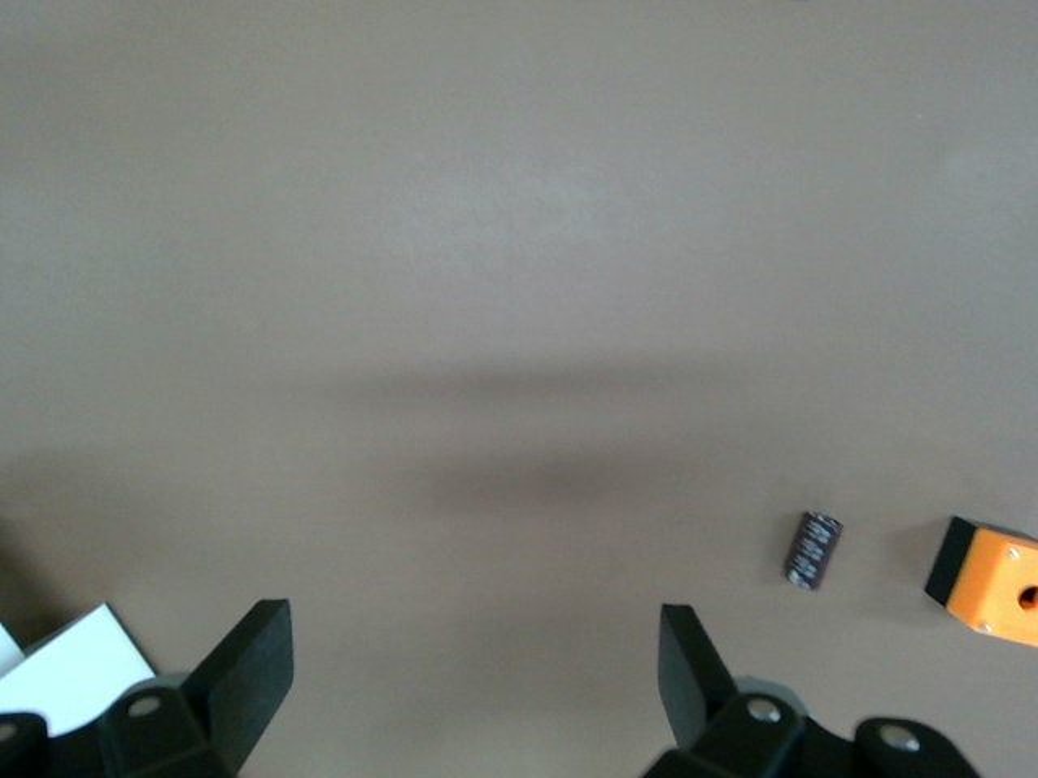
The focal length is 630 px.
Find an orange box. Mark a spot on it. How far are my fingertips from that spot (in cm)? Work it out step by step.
Where the fingertips would meet: at (481, 619), depth ≈ 16.4 cm
Orange box: at (990, 581), depth ≈ 49.8 cm
Forward = object depth - fingertip depth = 49.8 - 16.4 = 33.4 cm
Right of the fingertips ≈ 38.5 cm
Down from the fingertips ≈ 9.2 cm
Straight-line distance = sqrt(forward^2 + right^2 + down^2) = sqrt(33.4^2 + 38.5^2 + 9.2^2) = 51.8 cm
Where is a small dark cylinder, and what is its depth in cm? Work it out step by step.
Position in the image: (813, 550)
Edge pixels: (797, 586), (825, 515)
Span in the image = sqrt((825 - 797)^2 + (586 - 515)^2) = 76 px
True span ≈ 6.6 cm
Distance = focal length * true span / span in the image = 630 * 6.6 / 76 = 54.7 cm
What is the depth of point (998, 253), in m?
0.512
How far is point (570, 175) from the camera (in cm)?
50.4
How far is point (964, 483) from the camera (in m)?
0.546
